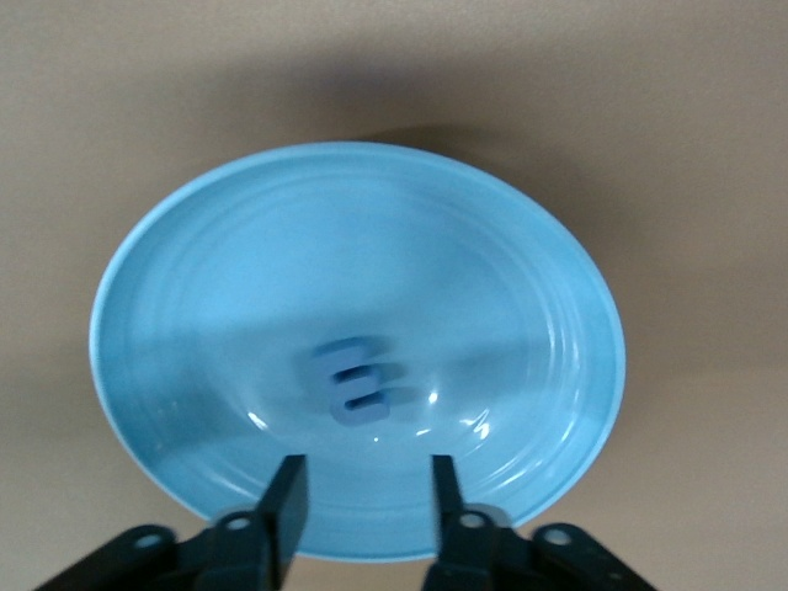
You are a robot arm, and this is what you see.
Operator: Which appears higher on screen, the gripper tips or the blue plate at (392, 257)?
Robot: The blue plate at (392, 257).
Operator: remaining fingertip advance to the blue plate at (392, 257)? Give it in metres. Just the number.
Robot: 0.015
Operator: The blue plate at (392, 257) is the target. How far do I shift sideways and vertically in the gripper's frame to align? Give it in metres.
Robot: right by 0.008; up by 0.077
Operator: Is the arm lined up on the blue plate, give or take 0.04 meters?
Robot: No.
